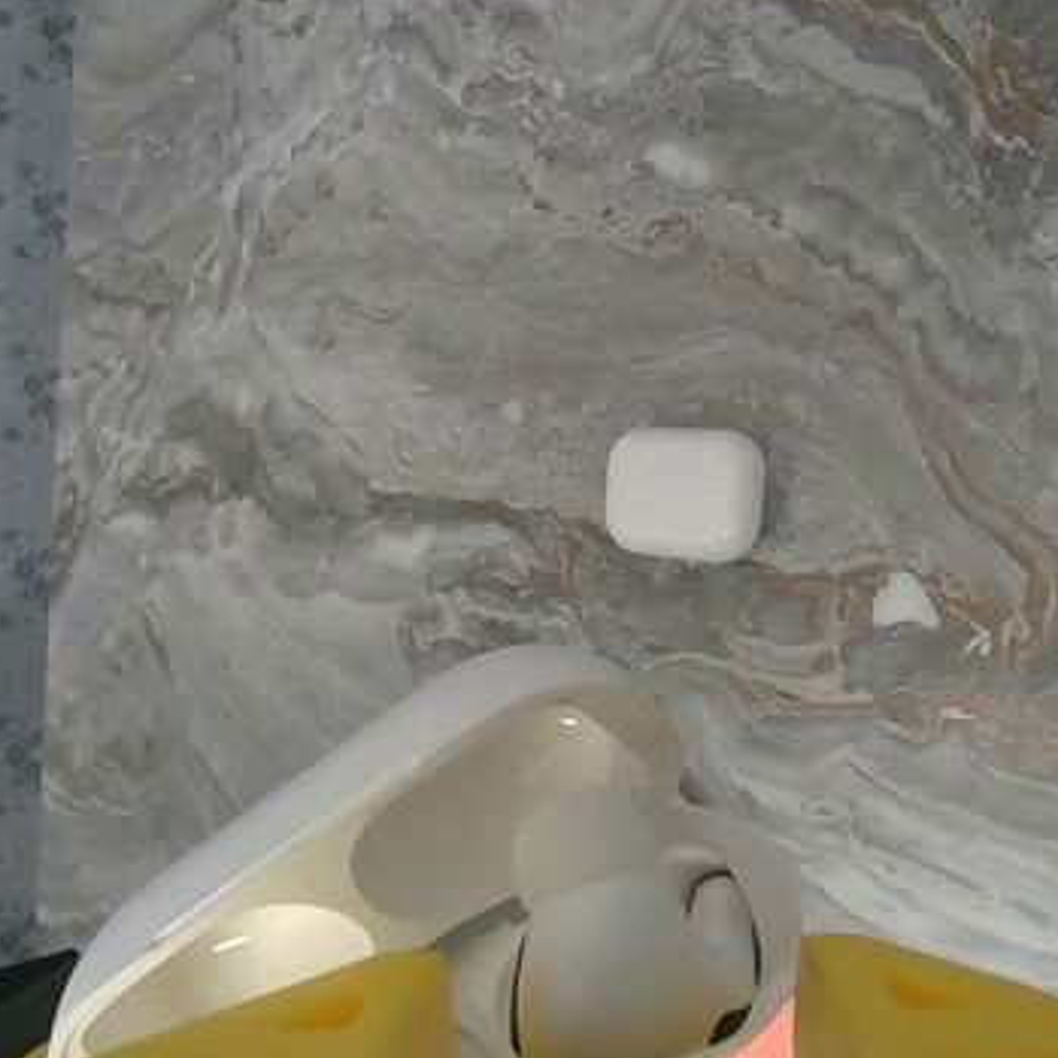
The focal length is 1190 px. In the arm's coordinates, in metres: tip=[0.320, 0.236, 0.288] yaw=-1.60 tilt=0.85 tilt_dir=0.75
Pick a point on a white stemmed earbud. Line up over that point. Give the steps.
White stemmed earbud: at (638, 959)
Where the gripper would land: (623, 998)
Gap right in the picture: about 0.001 m
Gap up in the picture: about 0.003 m
Picture right, in the arm's axes = (cos(yaw), sin(yaw)) = (cos(-1.60), sin(-1.60)) = (-0.029, -1.000)
Picture up, in the arm's axes = (-sin(yaw), cos(yaw)) = (1.000, -0.029)
Move = gap right * picture right + gap up * picture up = 0.001 * (-0.029, -1.000) + 0.003 * (1.000, -0.029) = (0.003, -0.001) m
New position = tip + move = (0.320, 0.236) + (0.003, -0.001) = (0.323, 0.235) m
Distance to move = sqrt(0.003^2 + (-0.001)^2) = 0.003 m
Lined up before the move (within 0.02 m)? 0.003 < 0.02, so yes
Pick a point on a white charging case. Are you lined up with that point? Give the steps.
White charging case: at (380, 853)
Where the gripper would land: (623, 998)
Gap right in the picture: about -0.016 m
Gap up in the picture: about 0.012 m
Picture right, in the arm's axes = (cos(yaw), sin(yaw)) = (cos(-1.60), sin(-1.60)) = (-0.029, -1.000)
Picture up, in the arm's axes = (-sin(yaw), cos(yaw)) = (1.000, -0.029)
Move = gap right * picture right + gap up * picture up = -0.016 * (-0.029, -1.000) + 0.012 * (1.000, -0.029) = (0.012, 0.016) m
New position = tip + move = (0.320, 0.236) + (0.012, 0.016) = (0.332, 0.252) m
Distance to move = sqrt(0.012^2 + 0.016^2) = 0.02000 m
Lined up (within 0.02 m)? 0.02000 >= 0.02, so no
